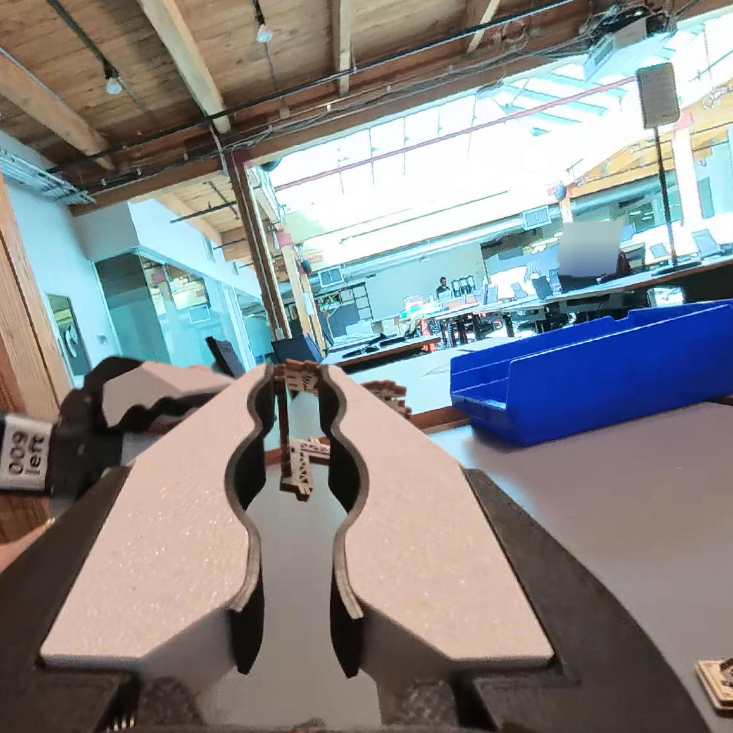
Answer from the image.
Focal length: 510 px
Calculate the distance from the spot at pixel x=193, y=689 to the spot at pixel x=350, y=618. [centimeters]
2.4
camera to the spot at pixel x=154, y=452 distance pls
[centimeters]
9.1
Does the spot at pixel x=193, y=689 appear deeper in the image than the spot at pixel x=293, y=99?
No.
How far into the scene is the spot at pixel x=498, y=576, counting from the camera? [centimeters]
7.4
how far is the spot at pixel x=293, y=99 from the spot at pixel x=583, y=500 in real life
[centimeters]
554.4
